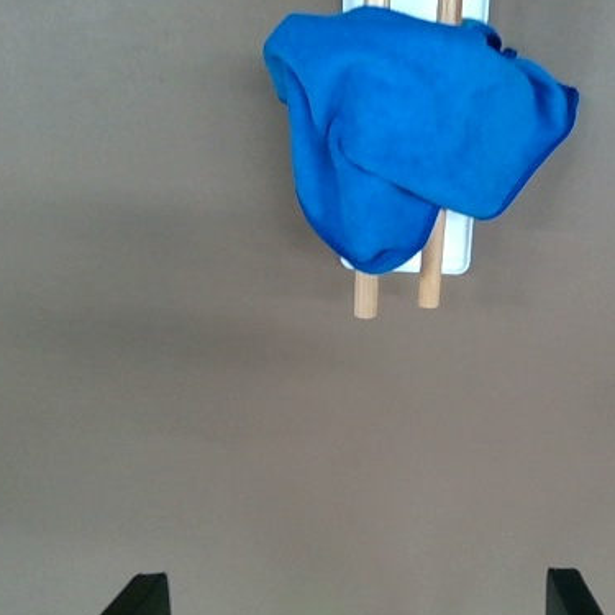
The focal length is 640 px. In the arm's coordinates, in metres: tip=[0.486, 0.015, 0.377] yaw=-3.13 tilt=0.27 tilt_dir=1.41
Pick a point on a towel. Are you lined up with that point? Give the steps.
Towel: at (420, 120)
Spot straight below the gripper: (409, 259)
Error right in the image ≈ 0.012 m
Error up in the image ≈ 0.108 m
Image right, in the arm's axes = (cos(yaw), sin(yaw)) = (cos(-3.13), sin(-3.13)) = (-1.000, -0.012)
Image up, in the arm's axes = (-sin(yaw), cos(yaw)) = (0.012, -1.000)
Move = error right * image right + error up * image up = 0.012 * (-1.000, -0.012) + 0.108 * (0.012, -1.000) = (-0.011, -0.108) m
Target = tip + move = (0.486, 0.015) + (-0.011, -0.108) = (0.475, -0.093) m
Length of the move = sqrt((-0.011)^2 + (-0.108)^2) = 0.109 m
Lined up (within 0.02 m)? 0.109 >= 0.02, so no
